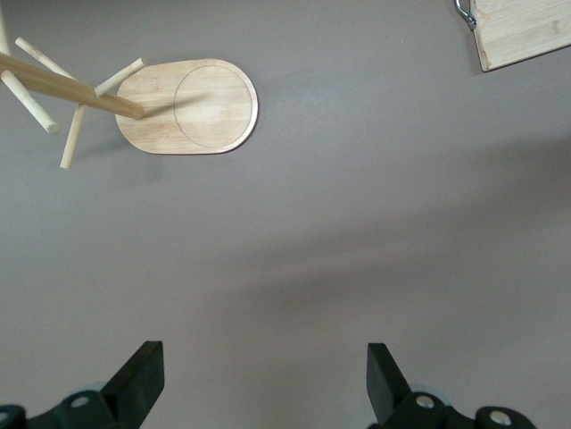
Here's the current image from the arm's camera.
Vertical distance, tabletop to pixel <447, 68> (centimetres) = 0
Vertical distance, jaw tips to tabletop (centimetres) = 38
